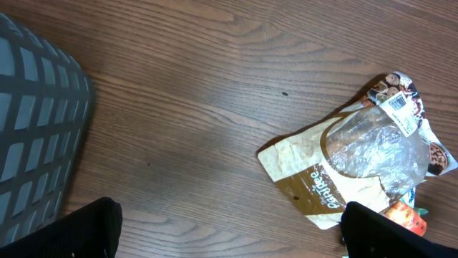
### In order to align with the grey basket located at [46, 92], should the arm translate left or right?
Left

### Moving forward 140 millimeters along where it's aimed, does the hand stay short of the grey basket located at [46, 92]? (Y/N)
N

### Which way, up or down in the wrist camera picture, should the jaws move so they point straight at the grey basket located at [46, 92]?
Up

